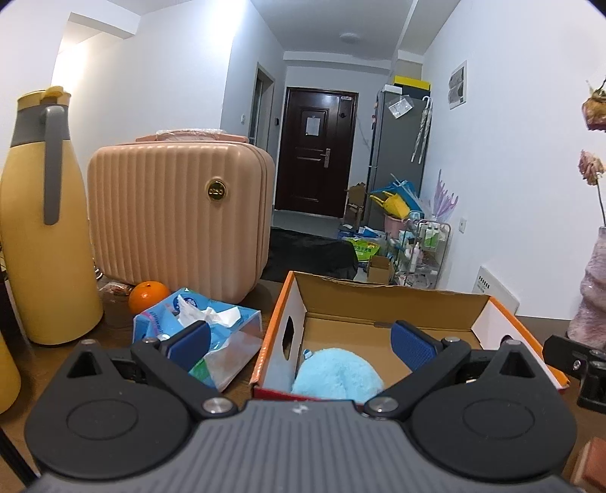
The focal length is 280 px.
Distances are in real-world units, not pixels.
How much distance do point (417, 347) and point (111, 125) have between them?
357.0 cm

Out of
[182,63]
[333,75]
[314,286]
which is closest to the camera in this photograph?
[314,286]

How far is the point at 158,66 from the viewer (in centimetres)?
221.2

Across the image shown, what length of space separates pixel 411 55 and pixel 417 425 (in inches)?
154.46

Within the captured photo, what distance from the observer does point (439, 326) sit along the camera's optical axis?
0.406 meters

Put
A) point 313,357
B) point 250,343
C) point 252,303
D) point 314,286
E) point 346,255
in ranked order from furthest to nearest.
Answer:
point 346,255, point 252,303, point 314,286, point 250,343, point 313,357

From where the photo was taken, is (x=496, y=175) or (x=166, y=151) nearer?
(x=166, y=151)

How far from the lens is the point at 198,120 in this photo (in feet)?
7.754

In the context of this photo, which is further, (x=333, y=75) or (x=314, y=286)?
(x=333, y=75)

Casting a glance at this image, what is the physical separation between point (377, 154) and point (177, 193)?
2.686 meters

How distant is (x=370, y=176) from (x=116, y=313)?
9.227 feet

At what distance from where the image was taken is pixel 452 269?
1.671 m

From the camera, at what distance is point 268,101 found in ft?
11.812

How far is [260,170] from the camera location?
36.7cm

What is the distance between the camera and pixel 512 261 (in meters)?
1.004

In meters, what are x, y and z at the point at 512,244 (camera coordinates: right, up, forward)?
(0.947, 0.041, 1.020)

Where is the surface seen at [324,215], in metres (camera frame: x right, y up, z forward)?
(0.376, 0.641, 4.776)

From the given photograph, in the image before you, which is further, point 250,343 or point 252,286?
point 252,286

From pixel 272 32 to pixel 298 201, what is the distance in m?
2.789

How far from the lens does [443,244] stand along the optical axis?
71.80 inches

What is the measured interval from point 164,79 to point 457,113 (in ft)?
8.980

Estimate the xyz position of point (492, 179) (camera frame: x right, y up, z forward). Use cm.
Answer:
(103.1, 39.7, 124.3)

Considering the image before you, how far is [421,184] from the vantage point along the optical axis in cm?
266.8
